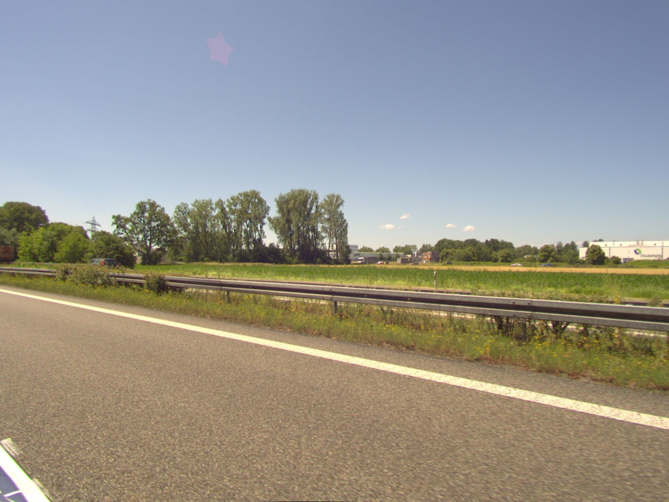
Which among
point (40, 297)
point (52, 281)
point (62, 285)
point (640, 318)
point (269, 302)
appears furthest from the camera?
point (52, 281)

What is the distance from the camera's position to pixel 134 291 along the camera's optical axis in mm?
14763

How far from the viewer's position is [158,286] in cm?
1357

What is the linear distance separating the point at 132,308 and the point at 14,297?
7022 millimetres

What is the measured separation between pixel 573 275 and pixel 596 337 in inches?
2276

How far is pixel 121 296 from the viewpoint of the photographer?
45.8ft

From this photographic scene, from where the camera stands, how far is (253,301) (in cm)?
1128

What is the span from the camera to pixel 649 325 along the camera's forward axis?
19.1 ft

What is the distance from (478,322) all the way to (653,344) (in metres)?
2.33

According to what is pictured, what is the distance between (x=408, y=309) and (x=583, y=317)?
2902mm

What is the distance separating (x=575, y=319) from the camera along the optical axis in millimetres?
6366

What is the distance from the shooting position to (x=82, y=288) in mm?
15827

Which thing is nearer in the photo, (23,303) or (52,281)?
(23,303)

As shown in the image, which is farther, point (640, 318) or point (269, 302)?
point (269, 302)

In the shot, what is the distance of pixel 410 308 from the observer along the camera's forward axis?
8.42 meters

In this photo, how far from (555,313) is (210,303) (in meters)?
9.12

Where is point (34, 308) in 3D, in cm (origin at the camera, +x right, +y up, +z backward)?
(-855, -157, -1142)

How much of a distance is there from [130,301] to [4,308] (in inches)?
130

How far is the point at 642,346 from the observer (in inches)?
242

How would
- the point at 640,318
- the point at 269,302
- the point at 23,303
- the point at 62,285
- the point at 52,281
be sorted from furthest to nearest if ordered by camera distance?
the point at 52,281, the point at 62,285, the point at 23,303, the point at 269,302, the point at 640,318

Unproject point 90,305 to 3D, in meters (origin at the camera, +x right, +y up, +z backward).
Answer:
(-7.17, -1.56, -11.88)

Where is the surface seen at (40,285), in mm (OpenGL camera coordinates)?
(-13984, -1584, -19038)

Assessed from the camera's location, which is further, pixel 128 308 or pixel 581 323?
pixel 128 308
